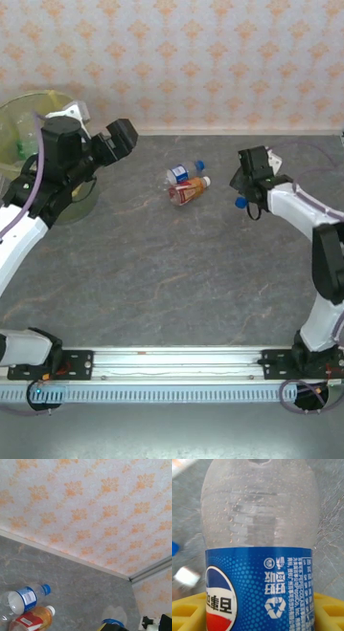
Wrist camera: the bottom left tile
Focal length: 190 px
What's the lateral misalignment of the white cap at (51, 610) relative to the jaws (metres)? To line the gripper up with the white cap at (51, 610), it needs to move 0.038 m to the left.
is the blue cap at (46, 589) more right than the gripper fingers Nope.
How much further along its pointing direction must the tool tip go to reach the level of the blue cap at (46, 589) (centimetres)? Counting only the direction the gripper points, the blue cap at (46, 589) is ahead of the jaw tips by 35.0 cm.
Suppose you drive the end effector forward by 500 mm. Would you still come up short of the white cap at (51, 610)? Nope.
